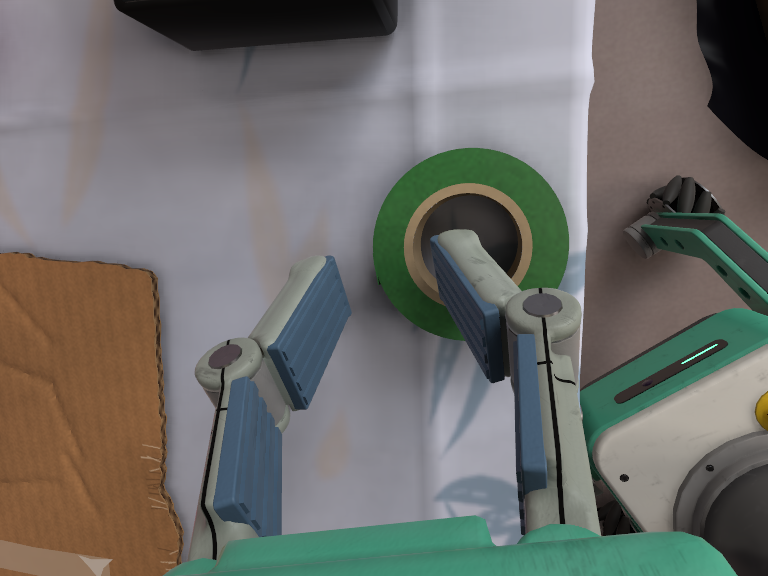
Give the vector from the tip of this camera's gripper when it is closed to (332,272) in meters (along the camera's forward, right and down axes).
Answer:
(0.001, -0.017, -0.006)

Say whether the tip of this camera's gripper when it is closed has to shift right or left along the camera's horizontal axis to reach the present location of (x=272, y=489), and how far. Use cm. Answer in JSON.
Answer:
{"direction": "left", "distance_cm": 2.3}

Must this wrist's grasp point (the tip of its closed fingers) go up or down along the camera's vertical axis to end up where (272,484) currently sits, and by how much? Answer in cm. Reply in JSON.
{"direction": "down", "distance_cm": 3.7}

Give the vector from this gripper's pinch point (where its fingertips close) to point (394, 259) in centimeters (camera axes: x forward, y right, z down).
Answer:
(1.7, 0.2, -1.1)

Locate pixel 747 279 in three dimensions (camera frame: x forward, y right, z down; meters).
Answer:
(0.478, 0.405, -0.009)

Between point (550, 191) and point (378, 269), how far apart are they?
59 millimetres

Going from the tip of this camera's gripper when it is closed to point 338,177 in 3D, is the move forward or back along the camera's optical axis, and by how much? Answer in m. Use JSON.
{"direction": "forward", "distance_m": 0.037}

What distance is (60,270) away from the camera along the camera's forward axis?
196 mm

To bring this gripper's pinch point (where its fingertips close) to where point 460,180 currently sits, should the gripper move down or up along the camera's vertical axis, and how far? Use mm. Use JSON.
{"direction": "up", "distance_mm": 35}

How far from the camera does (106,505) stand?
8.43 inches

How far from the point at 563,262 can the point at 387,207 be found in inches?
2.29

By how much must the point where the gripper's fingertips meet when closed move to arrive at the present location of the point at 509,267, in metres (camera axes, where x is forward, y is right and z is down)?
(0.027, 0.044, -0.009)

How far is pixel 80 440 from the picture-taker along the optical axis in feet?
0.692

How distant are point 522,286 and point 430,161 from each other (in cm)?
4.9

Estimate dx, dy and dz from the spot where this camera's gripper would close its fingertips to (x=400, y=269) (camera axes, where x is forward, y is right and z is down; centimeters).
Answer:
(1.7, 0.4, -0.8)

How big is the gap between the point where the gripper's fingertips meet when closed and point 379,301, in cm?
4.1

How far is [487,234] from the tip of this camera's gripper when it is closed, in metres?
0.050

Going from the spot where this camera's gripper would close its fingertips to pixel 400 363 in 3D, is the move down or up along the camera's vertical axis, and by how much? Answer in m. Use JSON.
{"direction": "down", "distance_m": 0.028}

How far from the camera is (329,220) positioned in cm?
16.8

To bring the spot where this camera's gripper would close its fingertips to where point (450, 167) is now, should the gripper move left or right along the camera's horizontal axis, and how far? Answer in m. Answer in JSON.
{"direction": "right", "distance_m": 0.020}
